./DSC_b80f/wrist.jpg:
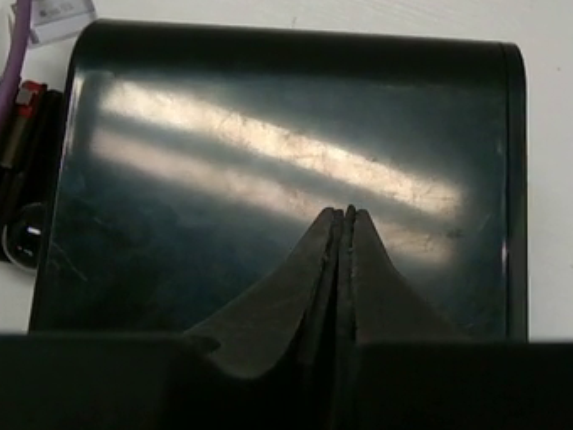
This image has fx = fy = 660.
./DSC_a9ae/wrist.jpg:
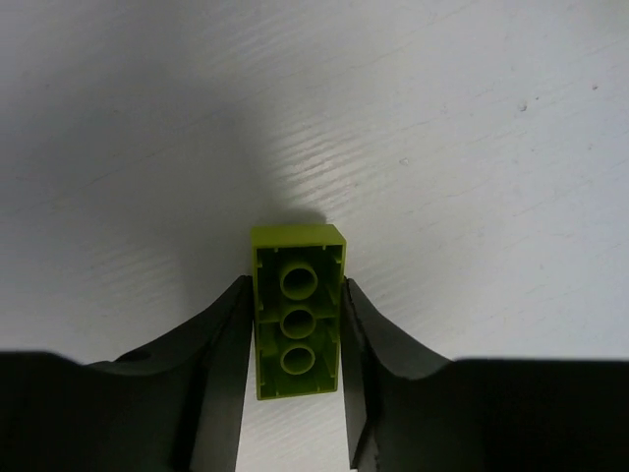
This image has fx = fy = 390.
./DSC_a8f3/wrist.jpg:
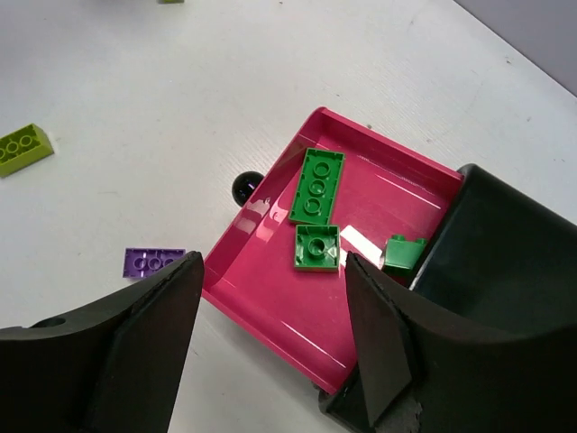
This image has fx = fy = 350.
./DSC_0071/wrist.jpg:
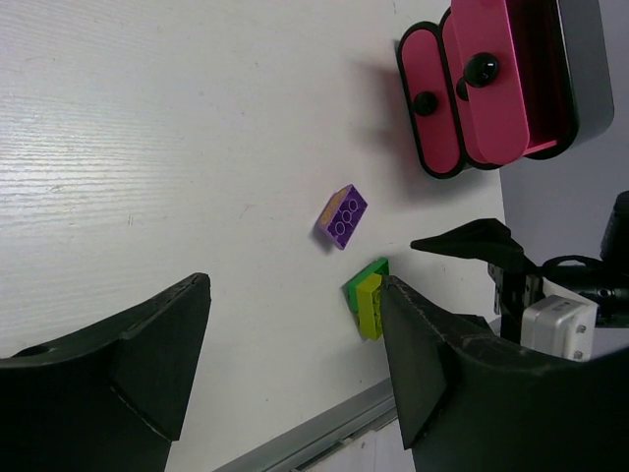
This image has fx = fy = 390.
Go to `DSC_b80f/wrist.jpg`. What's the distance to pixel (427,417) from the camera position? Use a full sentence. Pixel (427,417) is at a depth of 0.032 meters.
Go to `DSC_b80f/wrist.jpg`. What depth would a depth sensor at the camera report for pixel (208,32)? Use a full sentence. Pixel (208,32) lies at roughly 0.279 meters from the camera.
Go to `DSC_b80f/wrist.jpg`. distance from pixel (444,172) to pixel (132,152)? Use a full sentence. The real-world distance between pixel (444,172) and pixel (132,152) is approximately 0.124 meters.
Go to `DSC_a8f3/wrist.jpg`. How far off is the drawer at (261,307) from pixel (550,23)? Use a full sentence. The Euclidean distance from pixel (550,23) to the drawer at (261,307) measures 0.458 meters.
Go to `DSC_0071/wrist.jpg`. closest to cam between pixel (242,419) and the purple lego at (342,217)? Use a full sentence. Of pixel (242,419) and the purple lego at (342,217), the one in front from the camera's view is pixel (242,419).
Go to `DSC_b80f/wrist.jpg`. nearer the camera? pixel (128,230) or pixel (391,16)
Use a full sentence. When pixel (128,230) and pixel (391,16) are compared by distance to the camera, the closer is pixel (128,230).
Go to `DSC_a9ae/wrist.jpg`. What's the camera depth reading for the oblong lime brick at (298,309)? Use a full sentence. The range from the camera to the oblong lime brick at (298,309) is 0.132 meters.
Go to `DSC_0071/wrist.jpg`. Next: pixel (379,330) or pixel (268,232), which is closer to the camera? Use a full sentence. Of the two, pixel (379,330) and pixel (268,232), the one nearest the camera is pixel (268,232).
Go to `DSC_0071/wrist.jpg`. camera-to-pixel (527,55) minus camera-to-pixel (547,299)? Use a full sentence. The additional distance from the camera to pixel (527,55), beyond pixel (547,299), is 0.114 meters.
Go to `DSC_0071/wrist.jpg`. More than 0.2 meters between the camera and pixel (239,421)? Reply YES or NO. YES
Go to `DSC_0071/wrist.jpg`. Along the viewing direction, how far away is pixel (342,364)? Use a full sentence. The camera sees pixel (342,364) at a depth of 0.404 meters.
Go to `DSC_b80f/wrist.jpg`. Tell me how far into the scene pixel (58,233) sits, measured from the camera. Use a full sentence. The estimated depth of pixel (58,233) from the camera is 0.269 meters.
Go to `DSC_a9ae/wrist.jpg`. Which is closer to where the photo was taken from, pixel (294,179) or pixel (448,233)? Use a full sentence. Between pixel (294,179) and pixel (448,233), the one closer to the camera is pixel (294,179).
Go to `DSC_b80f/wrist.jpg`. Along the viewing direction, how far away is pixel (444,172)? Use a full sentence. Looking through the camera, pixel (444,172) is about 0.257 meters away.
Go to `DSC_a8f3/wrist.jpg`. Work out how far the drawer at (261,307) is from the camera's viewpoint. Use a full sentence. By my estimate, the drawer at (261,307) is 0.263 meters from the camera.
